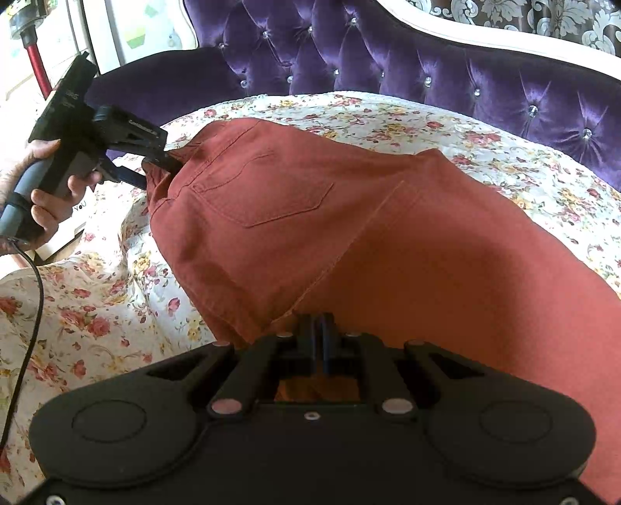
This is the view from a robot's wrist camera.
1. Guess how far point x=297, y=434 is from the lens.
roughly 0.048 m
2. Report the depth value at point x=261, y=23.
roughly 0.481 m
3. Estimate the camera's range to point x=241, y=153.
roughly 0.297 m
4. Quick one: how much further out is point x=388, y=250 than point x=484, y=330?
roughly 0.042 m
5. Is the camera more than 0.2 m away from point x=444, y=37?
yes
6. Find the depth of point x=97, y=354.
roughly 0.186 m
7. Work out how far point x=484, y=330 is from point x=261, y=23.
roughly 0.677 m
